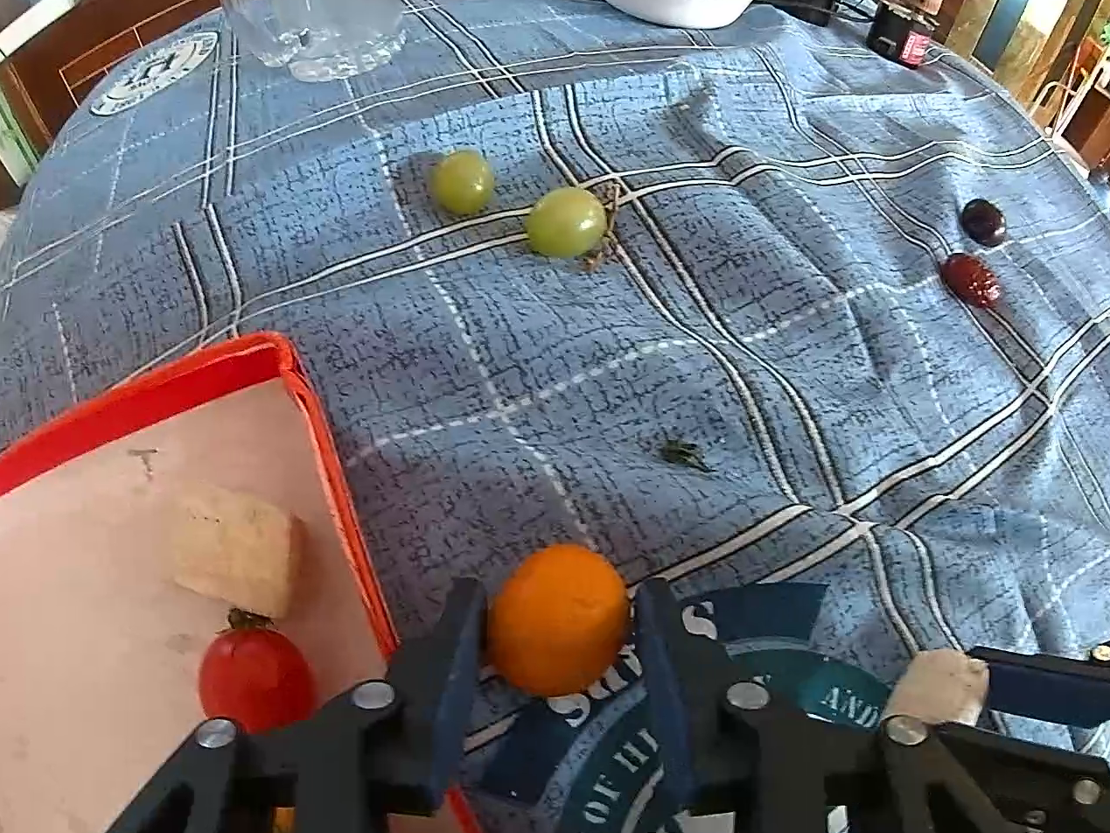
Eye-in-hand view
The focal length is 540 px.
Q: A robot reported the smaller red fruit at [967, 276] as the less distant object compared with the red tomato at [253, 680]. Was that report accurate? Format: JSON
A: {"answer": "no"}
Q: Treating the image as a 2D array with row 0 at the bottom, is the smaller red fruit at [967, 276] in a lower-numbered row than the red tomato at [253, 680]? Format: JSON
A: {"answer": "no"}
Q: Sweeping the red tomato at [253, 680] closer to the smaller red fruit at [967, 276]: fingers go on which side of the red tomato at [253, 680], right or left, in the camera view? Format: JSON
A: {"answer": "left"}
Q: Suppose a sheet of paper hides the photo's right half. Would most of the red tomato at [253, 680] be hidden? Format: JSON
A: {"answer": "no"}
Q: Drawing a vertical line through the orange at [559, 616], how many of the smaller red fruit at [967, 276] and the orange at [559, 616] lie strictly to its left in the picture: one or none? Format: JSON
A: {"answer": "none"}
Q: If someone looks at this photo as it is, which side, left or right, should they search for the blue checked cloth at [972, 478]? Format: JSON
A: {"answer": "right"}
